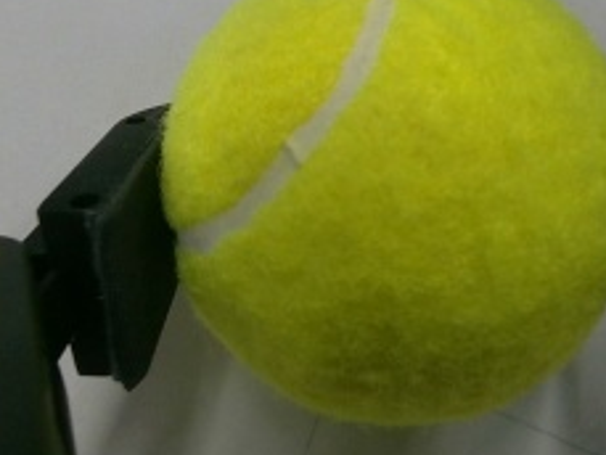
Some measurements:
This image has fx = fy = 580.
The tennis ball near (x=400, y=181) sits 6.2 cm from the camera.
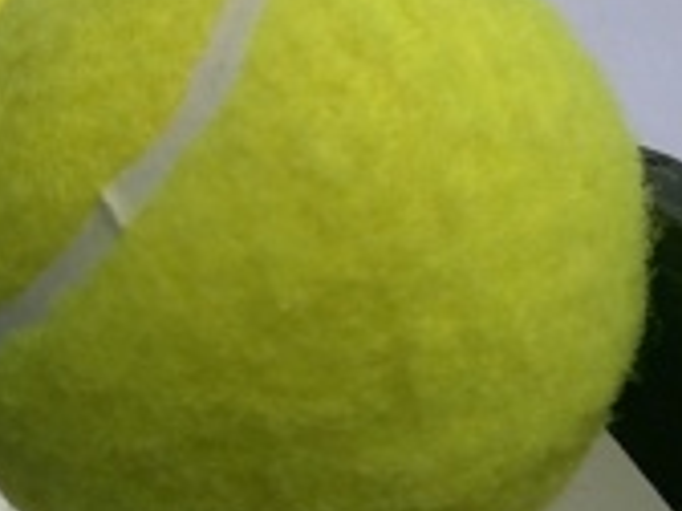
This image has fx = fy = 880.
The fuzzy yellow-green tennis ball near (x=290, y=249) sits 6.3 cm from the camera.
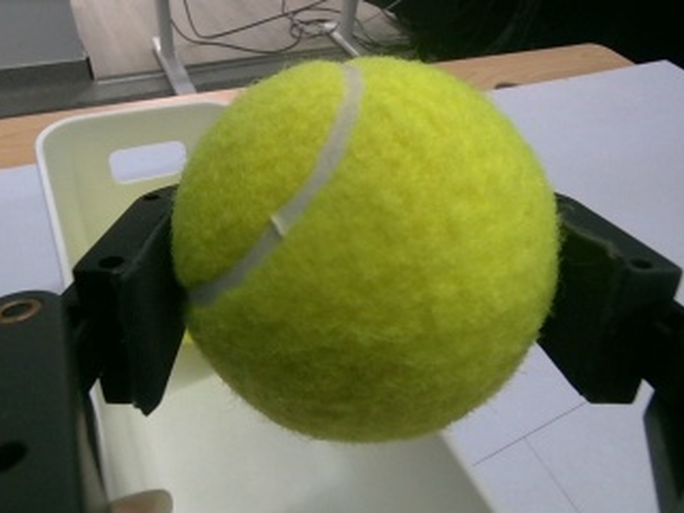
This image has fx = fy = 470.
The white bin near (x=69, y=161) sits 22.5 cm from the camera.
